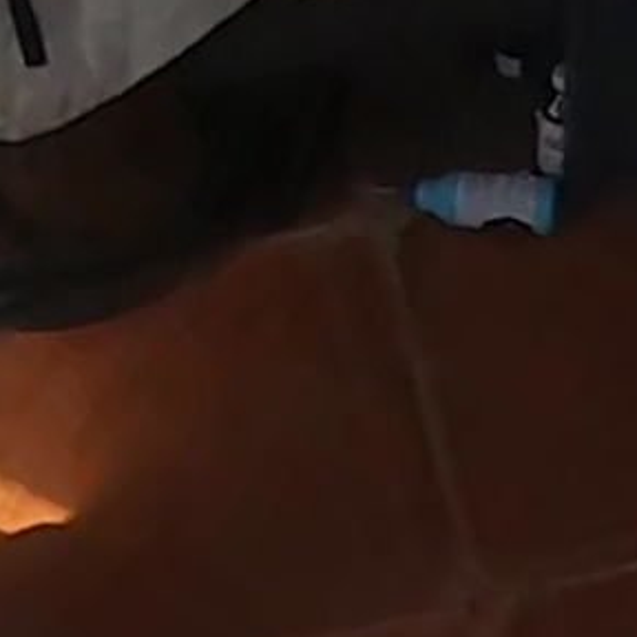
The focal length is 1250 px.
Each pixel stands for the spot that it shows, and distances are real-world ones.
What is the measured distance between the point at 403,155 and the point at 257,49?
0.231 metres

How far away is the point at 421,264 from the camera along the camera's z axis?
139.4 cm

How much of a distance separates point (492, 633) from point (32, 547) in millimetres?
457

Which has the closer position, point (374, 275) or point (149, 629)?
point (149, 629)

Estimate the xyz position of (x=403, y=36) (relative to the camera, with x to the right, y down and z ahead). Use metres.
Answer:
(0.095, -0.317, 1.387)

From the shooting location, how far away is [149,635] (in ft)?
4.100

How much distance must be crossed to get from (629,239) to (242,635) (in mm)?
579

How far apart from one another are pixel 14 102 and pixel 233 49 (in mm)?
345

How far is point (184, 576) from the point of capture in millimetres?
1256

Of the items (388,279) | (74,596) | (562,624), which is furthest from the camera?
(388,279)

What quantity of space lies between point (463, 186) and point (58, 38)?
0.488 metres

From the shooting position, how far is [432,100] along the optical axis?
4.828ft

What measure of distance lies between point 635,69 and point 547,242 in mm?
213

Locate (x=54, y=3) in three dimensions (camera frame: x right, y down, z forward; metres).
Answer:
(-0.228, -0.274, 1.100)

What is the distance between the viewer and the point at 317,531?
4.062 feet

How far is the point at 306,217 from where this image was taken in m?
1.558

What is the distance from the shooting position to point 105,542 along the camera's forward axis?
50.05 inches

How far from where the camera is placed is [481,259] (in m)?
1.380

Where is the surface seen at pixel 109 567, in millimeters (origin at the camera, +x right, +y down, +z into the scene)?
(-201, 241, 1268)

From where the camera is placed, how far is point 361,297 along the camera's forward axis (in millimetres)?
1370

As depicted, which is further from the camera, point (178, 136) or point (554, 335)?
point (178, 136)

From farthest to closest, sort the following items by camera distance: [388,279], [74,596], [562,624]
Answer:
[388,279] → [74,596] → [562,624]
